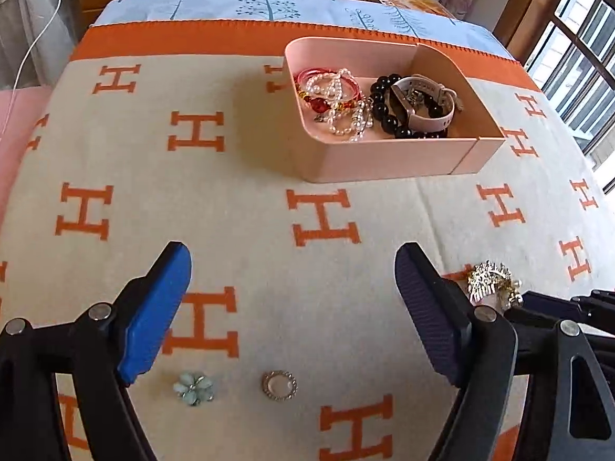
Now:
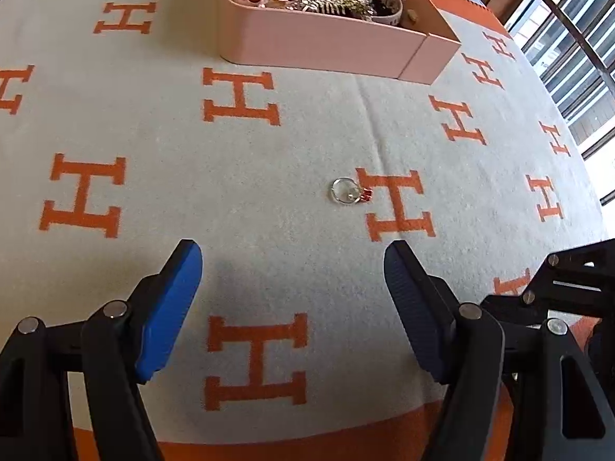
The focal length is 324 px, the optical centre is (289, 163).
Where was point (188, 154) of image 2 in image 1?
[288, 280]
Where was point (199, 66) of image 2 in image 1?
[282, 188]
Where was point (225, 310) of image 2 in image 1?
[332, 400]
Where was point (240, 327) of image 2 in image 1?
[344, 411]
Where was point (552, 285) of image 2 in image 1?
moved
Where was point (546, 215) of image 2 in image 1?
[576, 274]
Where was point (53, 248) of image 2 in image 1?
[179, 369]
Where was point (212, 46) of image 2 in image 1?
[289, 165]
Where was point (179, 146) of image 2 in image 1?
[279, 272]
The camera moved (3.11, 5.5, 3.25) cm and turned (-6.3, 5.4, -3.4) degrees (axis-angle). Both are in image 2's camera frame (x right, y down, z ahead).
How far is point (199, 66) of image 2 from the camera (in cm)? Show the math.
Same point in image 1: (282, 188)
Lens distortion: too large to triangulate
Depth by eye ≈ 19.9 cm
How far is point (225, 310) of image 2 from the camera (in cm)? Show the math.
Same point in image 1: (332, 400)
Lens distortion: too large to triangulate
Depth by eye ≈ 13.2 cm
